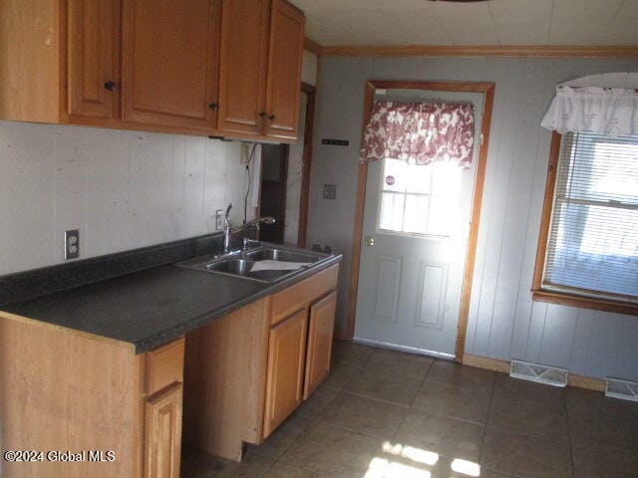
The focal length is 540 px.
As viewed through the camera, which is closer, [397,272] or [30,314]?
[30,314]

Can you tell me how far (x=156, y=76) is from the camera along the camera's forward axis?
191cm

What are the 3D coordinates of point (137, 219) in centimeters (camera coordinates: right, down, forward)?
(-82, -9, 242)

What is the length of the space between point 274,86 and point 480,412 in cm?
221

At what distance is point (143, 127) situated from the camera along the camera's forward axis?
6.23 ft

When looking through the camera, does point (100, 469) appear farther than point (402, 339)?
No

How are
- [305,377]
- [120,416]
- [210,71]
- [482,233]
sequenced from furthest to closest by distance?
[482,233]
[305,377]
[210,71]
[120,416]

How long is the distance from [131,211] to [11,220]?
587mm

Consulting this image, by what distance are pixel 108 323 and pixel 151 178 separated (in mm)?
932

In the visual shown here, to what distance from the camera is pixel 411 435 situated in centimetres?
285

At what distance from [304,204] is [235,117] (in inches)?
69.7

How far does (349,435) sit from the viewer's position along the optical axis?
280 centimetres

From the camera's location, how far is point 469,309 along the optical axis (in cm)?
383

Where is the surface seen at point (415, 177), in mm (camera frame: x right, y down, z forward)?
(695, -443, 3867)

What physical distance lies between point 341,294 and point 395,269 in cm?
48

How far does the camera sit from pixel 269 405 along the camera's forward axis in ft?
8.27

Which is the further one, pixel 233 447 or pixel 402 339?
pixel 402 339

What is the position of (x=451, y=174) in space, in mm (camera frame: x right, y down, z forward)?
(931, -453, 3773)

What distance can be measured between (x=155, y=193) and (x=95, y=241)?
0.42 m

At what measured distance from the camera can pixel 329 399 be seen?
3180 mm

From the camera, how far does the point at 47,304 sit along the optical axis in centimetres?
185

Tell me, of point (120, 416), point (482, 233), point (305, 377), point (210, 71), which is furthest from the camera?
point (482, 233)

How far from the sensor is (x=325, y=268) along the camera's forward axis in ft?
9.82
